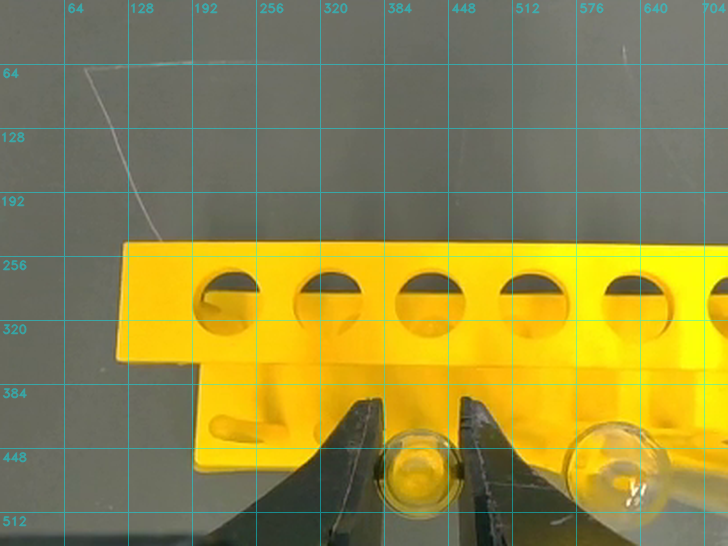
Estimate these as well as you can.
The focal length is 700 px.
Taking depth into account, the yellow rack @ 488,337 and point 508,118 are 0.146 m apart.
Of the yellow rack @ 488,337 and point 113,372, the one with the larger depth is point 113,372.
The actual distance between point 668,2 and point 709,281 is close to 0.180 m.
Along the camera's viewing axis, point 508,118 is 0.320 m out.
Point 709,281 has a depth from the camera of 0.205 m.
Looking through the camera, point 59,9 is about 0.358 m away.
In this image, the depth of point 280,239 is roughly 0.319 m.
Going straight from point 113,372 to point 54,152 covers 0.109 m.
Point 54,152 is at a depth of 0.341 m.
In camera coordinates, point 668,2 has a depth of 0.325 m.
